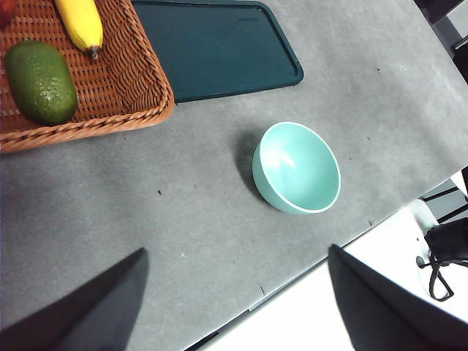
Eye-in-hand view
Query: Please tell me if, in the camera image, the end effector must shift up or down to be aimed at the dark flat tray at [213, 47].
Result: Up.
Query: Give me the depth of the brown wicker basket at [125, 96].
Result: 369 mm.
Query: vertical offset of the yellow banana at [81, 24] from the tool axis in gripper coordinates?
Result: Up 97 mm.
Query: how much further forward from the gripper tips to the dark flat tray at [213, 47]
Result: 415 mm.
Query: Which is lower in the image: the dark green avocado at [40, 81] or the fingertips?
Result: The fingertips.
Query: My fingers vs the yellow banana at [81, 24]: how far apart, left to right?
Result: Left 163 mm.
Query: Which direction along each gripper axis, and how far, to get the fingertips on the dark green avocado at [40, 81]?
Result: Left 171 mm; up 47 mm; forward 190 mm.
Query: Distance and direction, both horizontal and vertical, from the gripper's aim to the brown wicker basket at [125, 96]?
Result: Left 127 mm; up 25 mm.
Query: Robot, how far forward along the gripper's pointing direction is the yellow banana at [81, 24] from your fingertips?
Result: 270 mm.
